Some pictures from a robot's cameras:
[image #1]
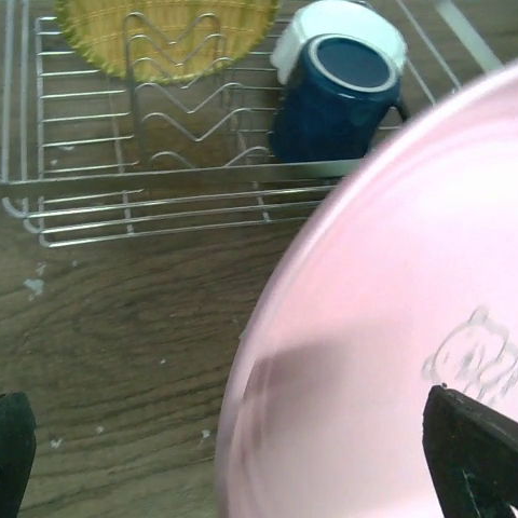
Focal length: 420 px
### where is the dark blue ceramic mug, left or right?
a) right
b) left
a)

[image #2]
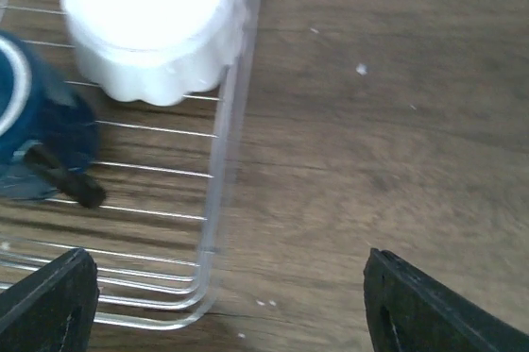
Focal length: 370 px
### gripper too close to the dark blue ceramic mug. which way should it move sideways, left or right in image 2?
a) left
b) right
b)

